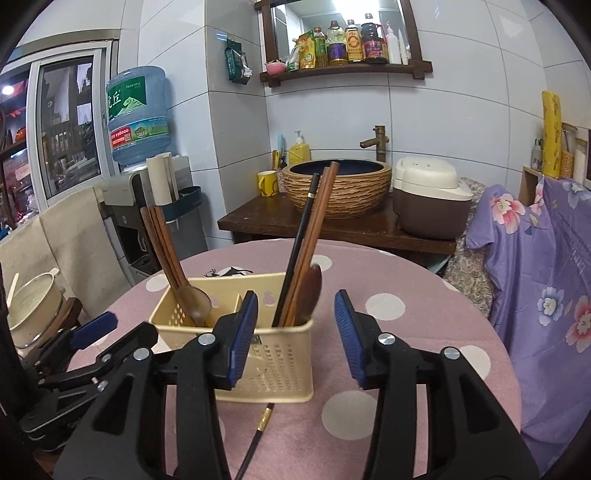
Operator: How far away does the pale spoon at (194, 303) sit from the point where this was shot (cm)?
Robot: The depth of the pale spoon at (194, 303) is 20.9 centimeters.
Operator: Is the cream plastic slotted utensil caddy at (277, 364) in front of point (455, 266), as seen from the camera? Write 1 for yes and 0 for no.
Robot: 1
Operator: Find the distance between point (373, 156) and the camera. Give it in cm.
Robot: Point (373, 156) has a depth from the camera of 92.5 centimeters.
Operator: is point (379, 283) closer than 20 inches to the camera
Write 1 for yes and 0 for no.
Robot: 1
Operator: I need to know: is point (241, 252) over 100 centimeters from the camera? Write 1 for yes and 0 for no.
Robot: 0
